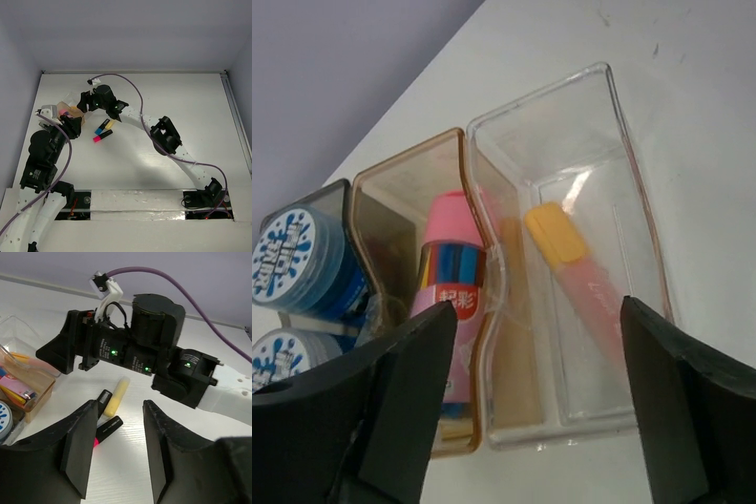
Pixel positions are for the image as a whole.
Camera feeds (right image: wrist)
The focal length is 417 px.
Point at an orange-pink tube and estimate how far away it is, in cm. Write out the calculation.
Location: (577, 273)
Edge pixels: (566, 296), (607, 272)
Size in pixels = sqrt((607 - 566)^2 + (296 - 272)^2) = 48 px
True size ≈ 2.6 cm
Distance from the camera = focal length * true size / size in pixels = 417 * 2.6 / 48 = 22.6 cm
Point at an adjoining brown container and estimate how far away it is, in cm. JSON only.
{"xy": [387, 189], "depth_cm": 25.1}
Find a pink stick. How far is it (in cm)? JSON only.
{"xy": [450, 262], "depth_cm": 22.1}
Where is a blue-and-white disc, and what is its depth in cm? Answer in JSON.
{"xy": [293, 247], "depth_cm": 23.3}
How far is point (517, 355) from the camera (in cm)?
20.9
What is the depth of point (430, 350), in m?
0.119
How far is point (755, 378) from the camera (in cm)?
7.6
